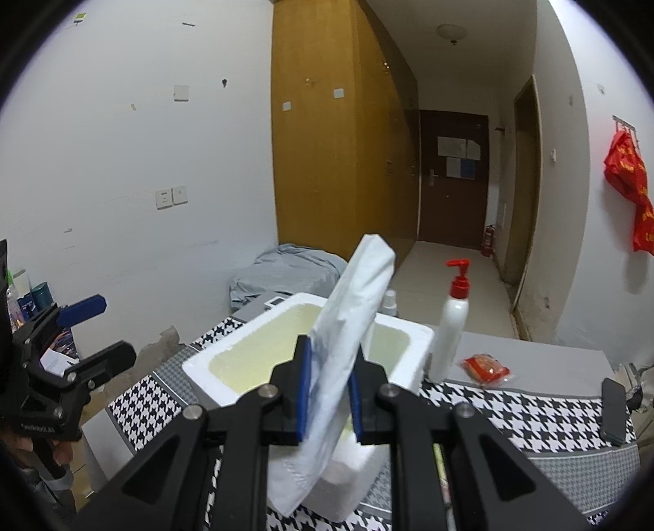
1. what is distance of the folded white cloth seen at 348,327 to the camera
Answer in centimeters. Roughly is fine. Tell me briefly.
Approximately 10 centimetres.
2. The pump bottle seen at 452,327 vs the white foam box seen at 413,351: is the first one nearer the camera?
No.
3. Estimate how far from the lens the spot at 462,243 is. Answer in centimeters. Roughly is fine. Tell me briefly.
The depth is 339 centimetres.
4. Quick one: depth of the red packet seen at 487,370, in centimeters? Roughly is fine. Tell me briefly.
Roughly 33 centimetres from the viewpoint.
5. How far are the white foam box seen at 413,351 and the folded white cloth seen at 348,327 from each other, in centimeters? Roughly is fine. Tell me briefly.
Somewhere around 13 centimetres.
6. How far does the camera sit from the spot at 479,188, in centimeters? Roughly is fine. Tell me briefly.
Estimated at 296 centimetres.
7. Tell me how far it is between the pump bottle seen at 452,327 and the red packet seen at 487,370. Answer in centimeters. Roughly is fine. Tell me briefly.
Around 13 centimetres, point to point.
8. How far is the spot at 292,344 from where the picture was taken, in centimeters? Roughly is fine. Tell me briefly.
Its depth is about 30 centimetres.
